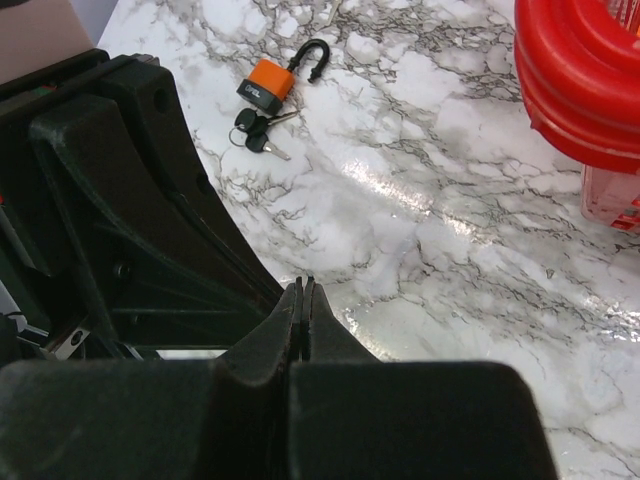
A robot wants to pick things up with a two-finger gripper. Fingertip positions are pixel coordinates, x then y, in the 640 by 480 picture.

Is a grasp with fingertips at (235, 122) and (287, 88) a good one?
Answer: No

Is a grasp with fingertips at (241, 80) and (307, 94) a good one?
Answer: Yes

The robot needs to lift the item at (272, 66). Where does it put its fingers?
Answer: [[232, 110], [305, 96]]

